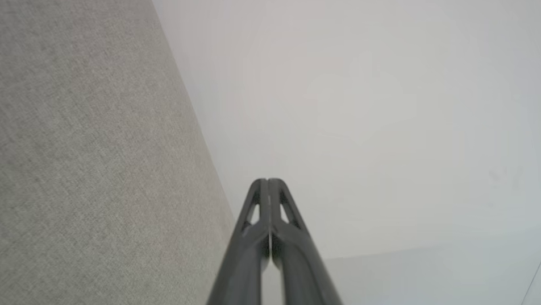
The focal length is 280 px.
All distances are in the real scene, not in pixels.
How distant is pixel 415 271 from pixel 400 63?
675 mm

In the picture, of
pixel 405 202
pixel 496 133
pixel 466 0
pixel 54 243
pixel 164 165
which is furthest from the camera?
pixel 405 202

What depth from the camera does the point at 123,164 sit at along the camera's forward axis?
237 mm

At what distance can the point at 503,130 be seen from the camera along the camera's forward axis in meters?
0.584

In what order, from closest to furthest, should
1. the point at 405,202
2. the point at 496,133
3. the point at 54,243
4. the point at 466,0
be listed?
the point at 54,243
the point at 466,0
the point at 496,133
the point at 405,202

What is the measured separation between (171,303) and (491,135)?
681 millimetres

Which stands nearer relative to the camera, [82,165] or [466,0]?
[82,165]

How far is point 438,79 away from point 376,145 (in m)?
0.185

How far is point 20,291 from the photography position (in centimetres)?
14.7

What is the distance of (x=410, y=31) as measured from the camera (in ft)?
1.656

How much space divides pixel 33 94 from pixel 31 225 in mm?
79

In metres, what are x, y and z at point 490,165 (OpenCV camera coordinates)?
(0.502, 0.030, 0.634)

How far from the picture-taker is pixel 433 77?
1.794ft

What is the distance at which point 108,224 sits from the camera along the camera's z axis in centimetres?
21.1

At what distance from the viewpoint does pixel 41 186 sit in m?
0.166

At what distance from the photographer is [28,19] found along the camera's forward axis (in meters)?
0.172

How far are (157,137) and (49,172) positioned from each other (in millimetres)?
131

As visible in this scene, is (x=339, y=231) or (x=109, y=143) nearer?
(x=109, y=143)

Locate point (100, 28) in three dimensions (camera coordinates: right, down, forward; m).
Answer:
(-0.150, -0.111, 0.241)

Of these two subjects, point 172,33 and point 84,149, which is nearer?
point 84,149

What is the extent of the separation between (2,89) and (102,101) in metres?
0.075

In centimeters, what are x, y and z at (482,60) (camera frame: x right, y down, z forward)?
(40.0, -17.5, 51.5)

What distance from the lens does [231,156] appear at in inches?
27.75
